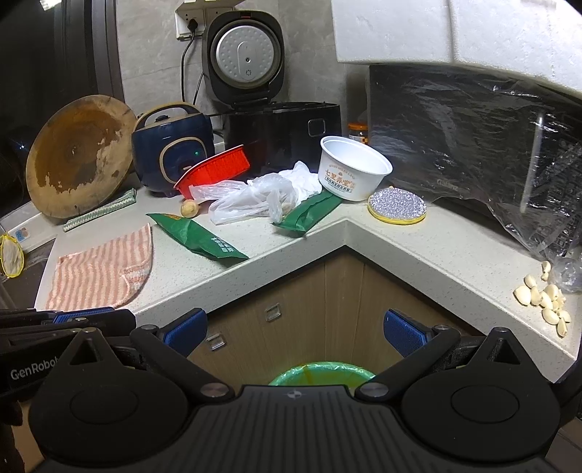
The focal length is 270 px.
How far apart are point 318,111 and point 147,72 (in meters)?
0.53

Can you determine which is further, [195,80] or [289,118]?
[195,80]

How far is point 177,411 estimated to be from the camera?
0.151ft

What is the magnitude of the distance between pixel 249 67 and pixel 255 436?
2.850ft

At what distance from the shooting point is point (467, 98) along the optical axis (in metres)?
0.31

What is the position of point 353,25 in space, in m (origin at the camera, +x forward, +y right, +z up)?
(0.380, 0.109, 0.425)

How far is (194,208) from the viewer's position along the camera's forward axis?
0.49m

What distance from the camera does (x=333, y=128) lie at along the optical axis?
60.3 cm

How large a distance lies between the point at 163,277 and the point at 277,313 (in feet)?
0.69

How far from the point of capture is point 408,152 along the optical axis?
1.519 ft

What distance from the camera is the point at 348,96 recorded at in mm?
678

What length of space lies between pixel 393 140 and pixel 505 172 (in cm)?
23.1

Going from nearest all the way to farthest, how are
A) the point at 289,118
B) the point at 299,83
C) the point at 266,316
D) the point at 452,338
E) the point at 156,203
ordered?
the point at 452,338 < the point at 266,316 < the point at 289,118 < the point at 156,203 < the point at 299,83

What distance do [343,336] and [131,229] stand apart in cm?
53.5

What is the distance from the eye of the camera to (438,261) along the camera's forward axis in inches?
13.65

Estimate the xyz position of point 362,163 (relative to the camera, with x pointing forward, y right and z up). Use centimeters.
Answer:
(51.0, 13.2, 16.8)

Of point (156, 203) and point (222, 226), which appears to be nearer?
point (222, 226)

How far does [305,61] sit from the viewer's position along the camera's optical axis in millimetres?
728

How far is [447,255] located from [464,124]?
0.21 meters

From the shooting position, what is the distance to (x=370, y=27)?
35.8 cm

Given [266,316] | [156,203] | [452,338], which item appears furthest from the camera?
[156,203]

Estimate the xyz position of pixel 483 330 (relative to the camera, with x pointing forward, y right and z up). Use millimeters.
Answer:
(291, 254, -110)

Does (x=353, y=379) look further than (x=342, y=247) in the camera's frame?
Yes
